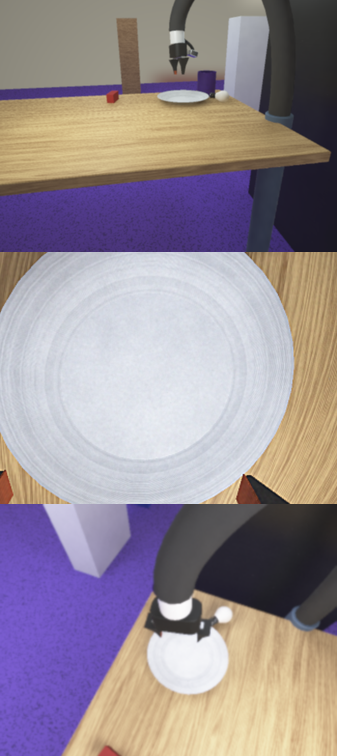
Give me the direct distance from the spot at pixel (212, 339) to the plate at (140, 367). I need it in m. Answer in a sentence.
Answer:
The distance separating the spot at pixel (212, 339) and the plate at (140, 367) is roughly 0.059 meters.
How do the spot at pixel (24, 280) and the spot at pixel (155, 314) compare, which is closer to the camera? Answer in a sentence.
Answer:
The nearer to the camera, of the spot at pixel (24, 280) and the spot at pixel (155, 314), is the spot at pixel (24, 280).
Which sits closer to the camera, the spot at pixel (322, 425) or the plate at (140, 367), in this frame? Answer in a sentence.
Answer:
In the depth comparison of the spot at pixel (322, 425) and the plate at (140, 367), the closer one is the plate at (140, 367).
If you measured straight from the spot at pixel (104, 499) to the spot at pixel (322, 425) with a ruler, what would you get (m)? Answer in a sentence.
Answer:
As the crow flies, the spot at pixel (104, 499) to the spot at pixel (322, 425) is 0.246 meters.
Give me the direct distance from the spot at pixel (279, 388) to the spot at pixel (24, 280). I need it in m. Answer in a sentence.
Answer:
The spot at pixel (279, 388) and the spot at pixel (24, 280) are 0.207 meters apart.
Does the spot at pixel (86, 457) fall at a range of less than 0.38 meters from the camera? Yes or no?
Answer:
yes
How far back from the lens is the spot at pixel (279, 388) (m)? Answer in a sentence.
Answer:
The photo places the spot at pixel (279, 388) at a depth of 0.209 meters.
